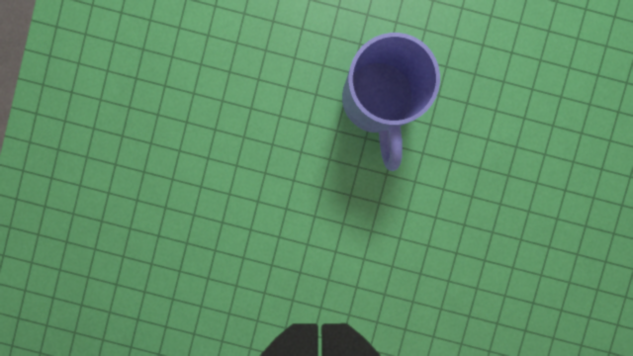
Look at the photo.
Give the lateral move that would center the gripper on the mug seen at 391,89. 7.0 centimetres to the right
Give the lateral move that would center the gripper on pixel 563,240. 24.2 centimetres to the right
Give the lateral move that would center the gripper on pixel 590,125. 26.6 centimetres to the right
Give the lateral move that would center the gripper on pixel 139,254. 17.8 centimetres to the left
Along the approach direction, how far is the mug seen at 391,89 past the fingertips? about 29.4 centimetres
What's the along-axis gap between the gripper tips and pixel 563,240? about 29.1 centimetres
